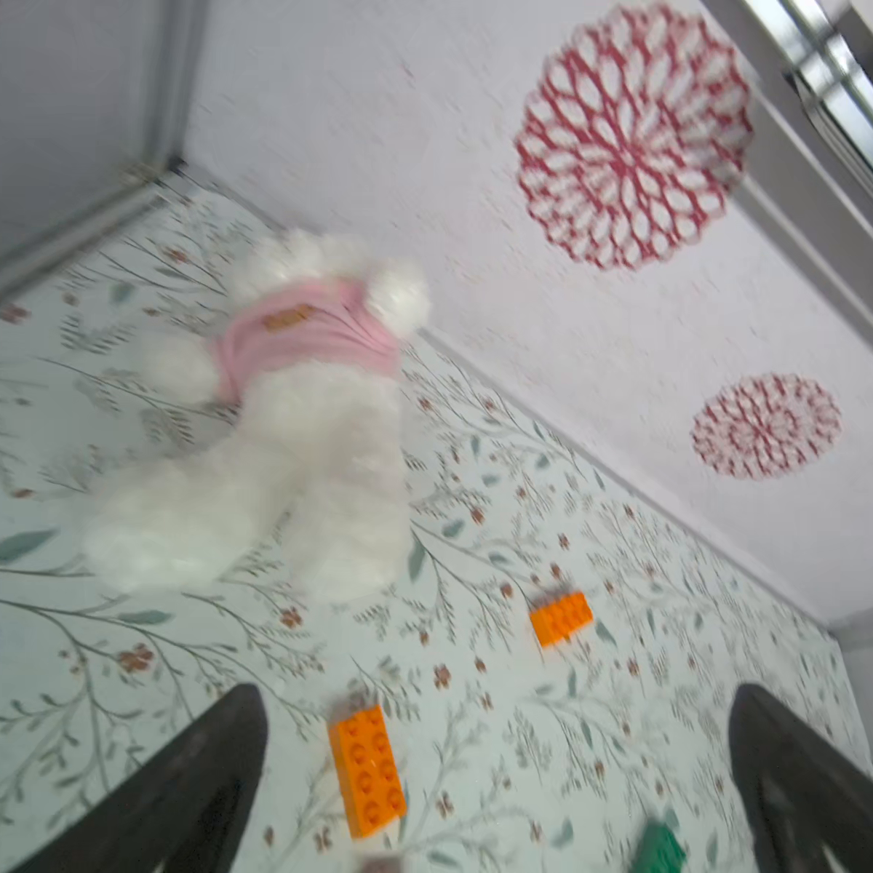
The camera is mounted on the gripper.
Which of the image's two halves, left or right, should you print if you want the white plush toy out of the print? right
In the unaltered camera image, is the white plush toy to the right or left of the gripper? left
